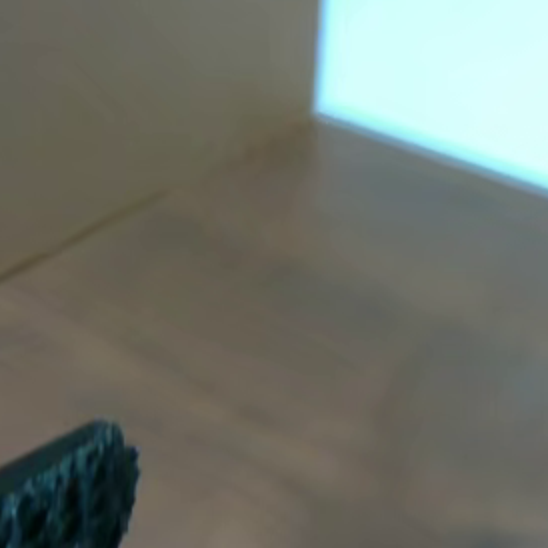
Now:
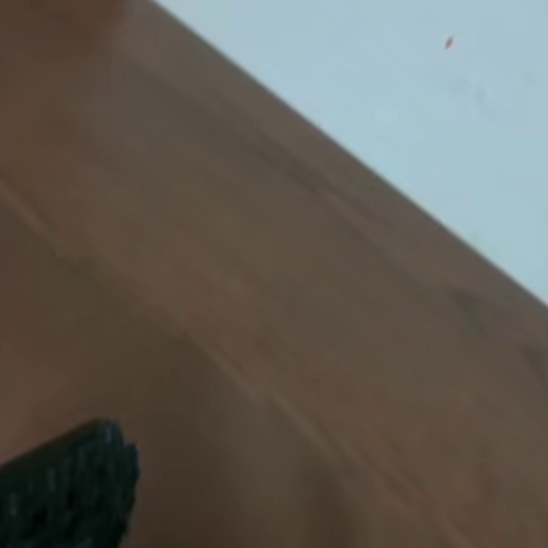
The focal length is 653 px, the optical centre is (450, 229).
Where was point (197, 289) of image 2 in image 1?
[441, 291]
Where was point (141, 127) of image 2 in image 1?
[366, 206]
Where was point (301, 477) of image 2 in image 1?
[543, 379]
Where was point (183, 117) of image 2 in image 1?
[386, 191]
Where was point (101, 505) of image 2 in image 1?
on the gripper
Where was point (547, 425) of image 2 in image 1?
out of view
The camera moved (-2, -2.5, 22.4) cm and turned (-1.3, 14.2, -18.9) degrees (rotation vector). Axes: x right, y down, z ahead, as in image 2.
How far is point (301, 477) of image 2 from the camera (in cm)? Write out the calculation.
Match in image 1: (543, 379)
Lens distortion: small
With the camera's turn undone = (543, 379) rotated by (1.3, -14.2, 18.9) degrees = (332, 360)
Disparity in y = 360 - 477 = -117 px
Pixels from centre = 360 - 229 = 131 px
Depth = (focal length × move down - pixels from centre × move ahead) / disparity = (653 × (-2.5) - 131 × 22.4) / (-117) = (-1632.5 - 2934.4) / (-117) = -4566.9 / (-117) = 39.0 cm
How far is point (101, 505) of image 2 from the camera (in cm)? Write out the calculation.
Match in image 1: it moves with the camera, so can't triangulate
Estimated depth ≈ 8.7 cm
